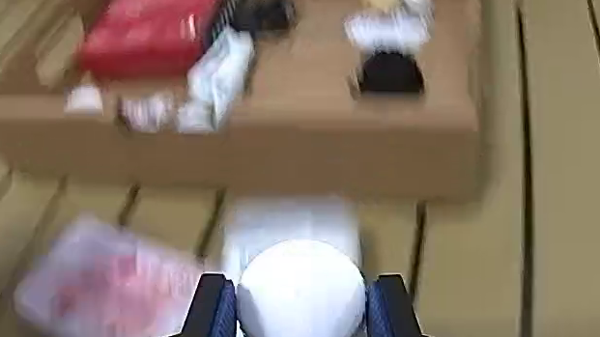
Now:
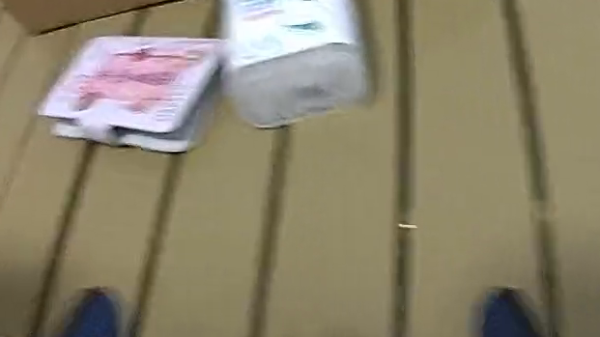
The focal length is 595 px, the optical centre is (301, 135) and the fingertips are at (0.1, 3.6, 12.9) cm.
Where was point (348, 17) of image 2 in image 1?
[348, 306]
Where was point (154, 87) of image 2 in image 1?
[132, 314]
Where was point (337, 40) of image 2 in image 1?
out of view
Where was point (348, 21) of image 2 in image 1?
[347, 312]
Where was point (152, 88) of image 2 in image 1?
[130, 314]
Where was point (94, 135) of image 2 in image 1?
out of view
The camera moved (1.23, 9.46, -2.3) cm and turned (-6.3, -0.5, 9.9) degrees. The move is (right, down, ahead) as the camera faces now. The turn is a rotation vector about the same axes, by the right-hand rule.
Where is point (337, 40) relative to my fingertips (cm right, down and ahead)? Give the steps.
In image 1: out of view, so can't triangulate
Depth by eye ≈ 25.5 cm
Right of the camera = (x − centre x) × depth ÷ focal length = (337 − 301) × 25.5 ÷ 595 = 1.5 cm
Down from the camera = (y − centre y) × depth ÷ focal length = (40 − 135) × 25.5 ÷ 595 = -4.1 cm
From the fingertips = (right, down, depth) − fingertips = (1.5, -4.1, 25.5) − (0.1, 3.6, 12.9) = (1.4, -7.7, 12.6) cm
Is that point where the fingertips would close? no
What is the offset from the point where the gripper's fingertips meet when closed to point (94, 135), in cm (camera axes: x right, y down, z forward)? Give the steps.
In image 1: out of view, so can't triangulate
Depth by eye ≈ 30.9 cm
Right of the camera ≈ -11.2 cm
Down from the camera ≈ 0.0 cm
From the fingertips = (right, down, depth) − fingertips = (-11.2, 0.0, 30.9) − (0.1, 3.6, 12.9) = (-11.3, -3.6, 18.0) cm
Is that point where the fingertips would close? no
